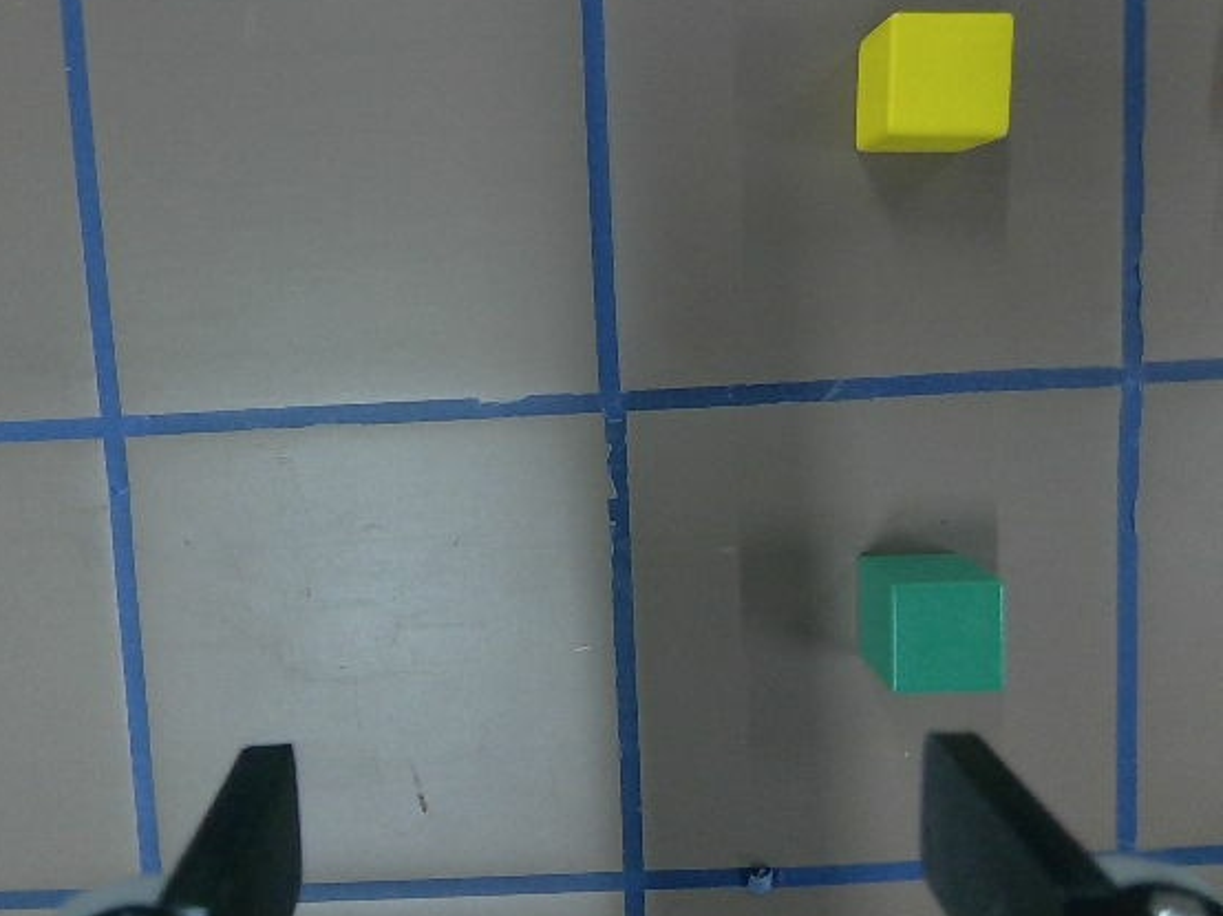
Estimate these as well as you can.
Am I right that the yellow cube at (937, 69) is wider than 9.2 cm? No.
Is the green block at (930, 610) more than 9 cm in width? No.
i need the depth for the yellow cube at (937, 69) 41.9 cm.
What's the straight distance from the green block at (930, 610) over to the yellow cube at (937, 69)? 22.6 cm.
